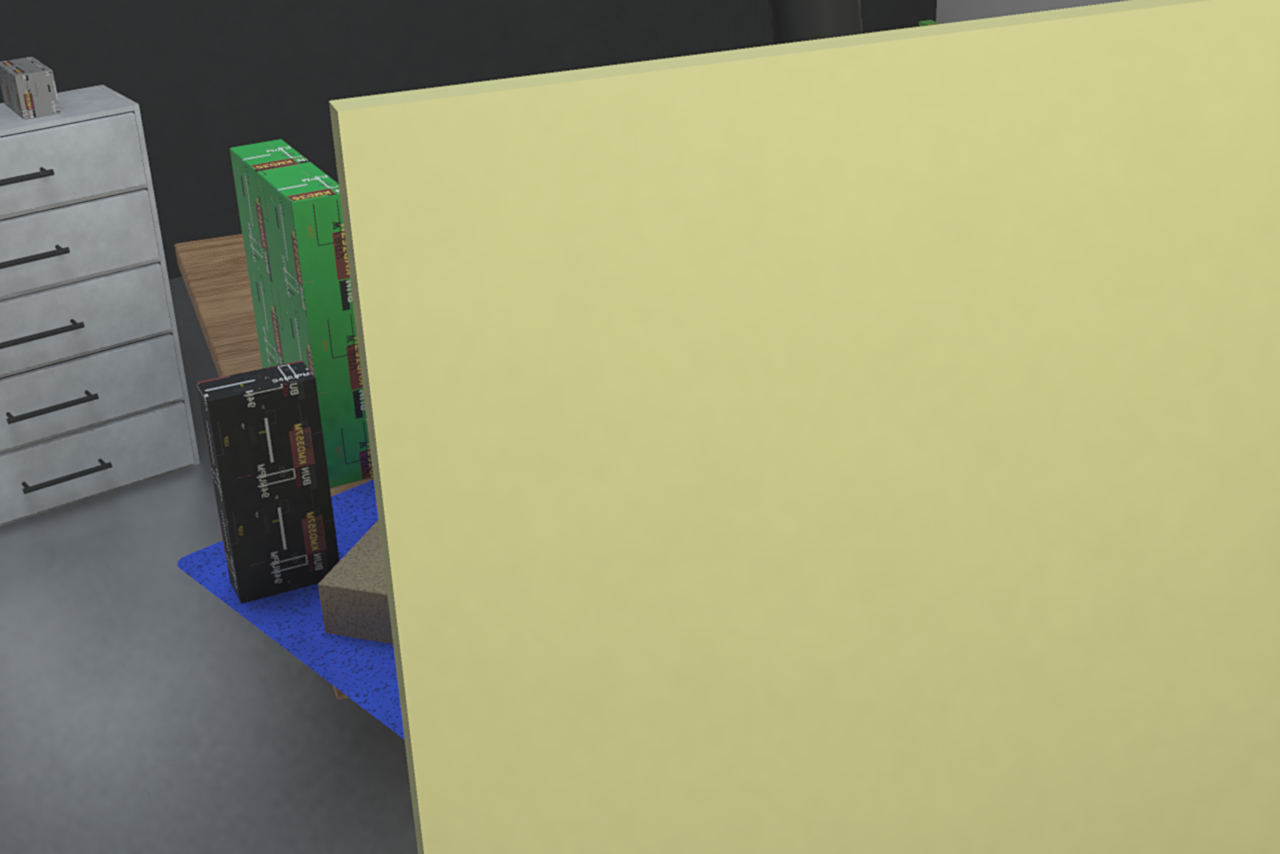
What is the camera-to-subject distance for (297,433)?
52.77 inches

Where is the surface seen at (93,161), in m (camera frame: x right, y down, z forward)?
(-0.938, -0.456, 2.826)

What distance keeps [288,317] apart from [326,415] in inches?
3.96

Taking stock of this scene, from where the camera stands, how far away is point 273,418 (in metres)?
1.326

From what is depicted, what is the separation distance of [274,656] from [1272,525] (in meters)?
1.819

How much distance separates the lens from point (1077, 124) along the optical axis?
87.4 centimetres

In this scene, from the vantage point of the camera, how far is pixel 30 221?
2.797 metres

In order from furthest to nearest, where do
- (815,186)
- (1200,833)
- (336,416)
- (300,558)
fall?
1. (336,416)
2. (300,558)
3. (1200,833)
4. (815,186)

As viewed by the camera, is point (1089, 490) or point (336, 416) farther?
point (336, 416)

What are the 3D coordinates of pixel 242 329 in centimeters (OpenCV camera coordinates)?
(-46.4, -11.4, 191.9)

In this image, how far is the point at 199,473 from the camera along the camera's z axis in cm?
312.5

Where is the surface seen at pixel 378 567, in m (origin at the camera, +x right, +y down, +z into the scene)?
(-0.212, 0.114, 1.333)

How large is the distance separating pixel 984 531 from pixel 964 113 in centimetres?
25.6

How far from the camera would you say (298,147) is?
414.6 centimetres

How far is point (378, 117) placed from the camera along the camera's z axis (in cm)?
73.7

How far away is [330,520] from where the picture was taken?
4.544 ft

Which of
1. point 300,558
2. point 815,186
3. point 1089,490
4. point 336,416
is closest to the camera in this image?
point 815,186

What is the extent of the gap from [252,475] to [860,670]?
22.93 inches

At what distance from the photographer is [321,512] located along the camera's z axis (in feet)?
4.522

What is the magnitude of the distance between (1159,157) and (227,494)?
0.782 m

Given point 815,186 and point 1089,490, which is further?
point 1089,490

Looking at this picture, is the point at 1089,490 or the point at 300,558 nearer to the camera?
the point at 1089,490

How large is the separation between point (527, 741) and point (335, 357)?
0.680m
